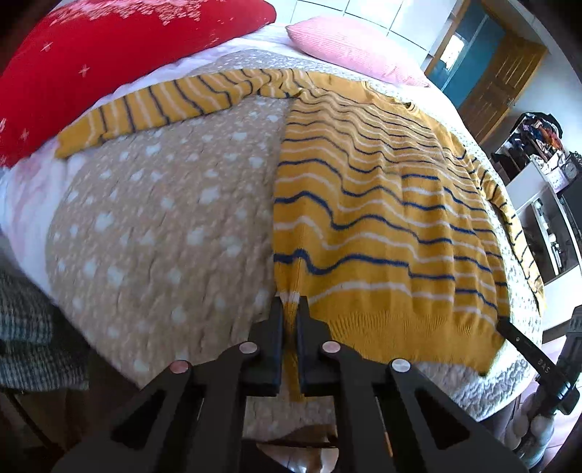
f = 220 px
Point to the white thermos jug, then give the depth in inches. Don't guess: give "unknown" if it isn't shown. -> unknown
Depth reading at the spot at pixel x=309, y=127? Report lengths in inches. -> 9.0 inches.
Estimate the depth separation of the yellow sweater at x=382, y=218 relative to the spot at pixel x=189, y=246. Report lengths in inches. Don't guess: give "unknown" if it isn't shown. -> 1.0 inches.
